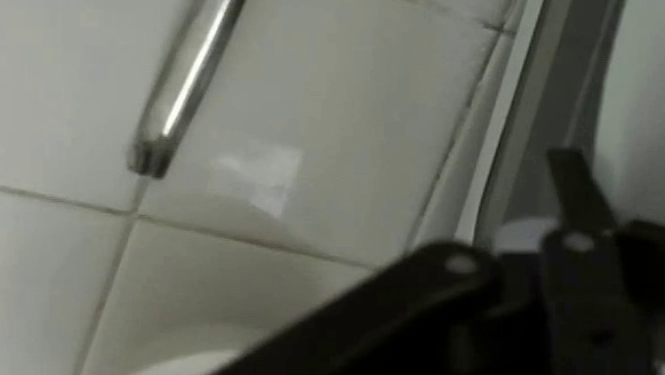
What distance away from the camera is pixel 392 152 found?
0.34m

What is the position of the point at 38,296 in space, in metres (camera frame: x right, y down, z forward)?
(-0.107, 0.039, 0.330)

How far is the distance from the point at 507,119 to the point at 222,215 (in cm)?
11.6

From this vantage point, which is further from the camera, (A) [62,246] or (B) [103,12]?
(A) [62,246]

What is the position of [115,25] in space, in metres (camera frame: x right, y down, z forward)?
(-0.074, -0.056, 0.294)

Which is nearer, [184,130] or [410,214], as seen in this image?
[184,130]

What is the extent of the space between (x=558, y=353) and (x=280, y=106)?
0.24 metres

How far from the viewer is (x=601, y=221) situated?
0.13 metres

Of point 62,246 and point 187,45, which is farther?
point 62,246

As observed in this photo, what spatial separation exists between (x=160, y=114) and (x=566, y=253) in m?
0.21

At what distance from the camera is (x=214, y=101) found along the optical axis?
314 mm

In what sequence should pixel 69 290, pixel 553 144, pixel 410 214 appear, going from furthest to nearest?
pixel 410 214 > pixel 69 290 > pixel 553 144

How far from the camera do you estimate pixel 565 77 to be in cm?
27.9

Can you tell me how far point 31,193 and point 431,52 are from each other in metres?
0.15

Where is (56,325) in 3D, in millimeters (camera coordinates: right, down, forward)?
(-103, 51, 337)

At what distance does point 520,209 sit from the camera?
0.30 meters

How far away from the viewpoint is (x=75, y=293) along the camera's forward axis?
333 millimetres

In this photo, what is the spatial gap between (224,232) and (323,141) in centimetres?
5.3

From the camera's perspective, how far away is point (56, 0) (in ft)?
0.94

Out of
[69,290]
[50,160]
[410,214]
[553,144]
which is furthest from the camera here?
[410,214]

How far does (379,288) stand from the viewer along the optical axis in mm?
116

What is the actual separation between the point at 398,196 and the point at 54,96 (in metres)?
0.14

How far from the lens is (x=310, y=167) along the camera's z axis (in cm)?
33.5
